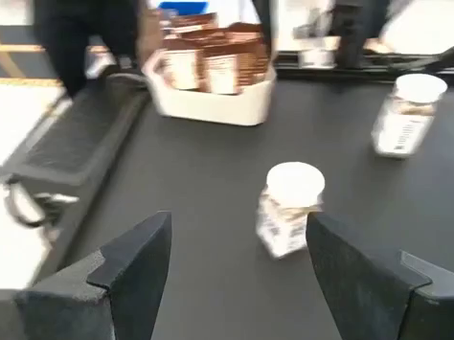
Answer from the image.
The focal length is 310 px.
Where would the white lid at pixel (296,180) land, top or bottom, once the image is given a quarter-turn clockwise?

Bottom

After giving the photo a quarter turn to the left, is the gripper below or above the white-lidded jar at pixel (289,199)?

Below

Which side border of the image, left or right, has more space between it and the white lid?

Left

